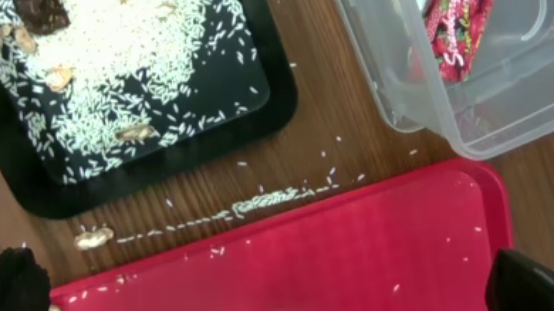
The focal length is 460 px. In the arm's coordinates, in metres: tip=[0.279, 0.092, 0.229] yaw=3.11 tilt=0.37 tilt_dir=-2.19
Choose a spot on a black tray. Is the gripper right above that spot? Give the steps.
Black tray: at (54, 200)
Going straight down, the gripper lands at: (193, 108)
Gap right in the image ~ -0.094 m
Gap up in the image ~ -0.060 m
Image right, in the arm's axes = (cos(yaw), sin(yaw)) = (cos(3.11), sin(3.11)) = (-1.000, 0.032)
Image up, in the arm's axes = (-sin(yaw), cos(yaw)) = (-0.032, -1.000)
Move = gap right * image right + gap up * image up = -0.094 * (-1.000, 0.032) + (-0.060) * (-0.032, -1.000) = (0.096, 0.057) m
Target = tip + move = (0.279, 0.092) + (0.096, 0.057) = (0.375, 0.149) m
Length of the move = sqrt(0.096**2 + 0.057**2) = 0.112 m
Lined up (within 0.02 m)? 0.112 >= 0.02, so no
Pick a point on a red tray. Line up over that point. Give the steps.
Red tray: at (341, 284)
Going straight down, the gripper lands at: (193, 108)
Gap right in the image ~ 0.118 m
Gap up in the image ~ -0.149 m
Image right, in the arm's axes = (cos(yaw), sin(yaw)) = (cos(3.11), sin(3.11)) = (-1.000, 0.032)
Image up, in the arm's axes = (-sin(yaw), cos(yaw)) = (-0.032, -1.000)
Move = gap right * image right + gap up * image up = 0.118 * (-1.000, 0.032) + (-0.149) * (-0.032, -1.000) = (-0.113, 0.153) m
Target = tip + move = (0.279, 0.092) + (-0.113, 0.153) = (0.166, 0.245) m
Length of the move = sqrt((-0.113)**2 + 0.153**2) = 0.190 m
Lined up before moving (within 0.02 m)? 0.190 >= 0.02, so no
